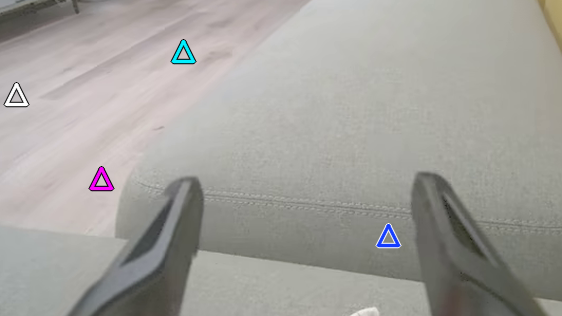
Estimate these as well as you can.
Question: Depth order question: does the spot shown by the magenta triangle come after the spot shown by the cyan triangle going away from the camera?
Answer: No.

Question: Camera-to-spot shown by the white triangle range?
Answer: 191.6 cm.

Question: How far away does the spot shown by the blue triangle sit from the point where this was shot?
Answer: 50.2 cm.

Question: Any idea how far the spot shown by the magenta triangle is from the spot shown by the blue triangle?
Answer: 97.0 cm.

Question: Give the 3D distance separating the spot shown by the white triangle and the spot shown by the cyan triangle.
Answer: 66.2 cm.

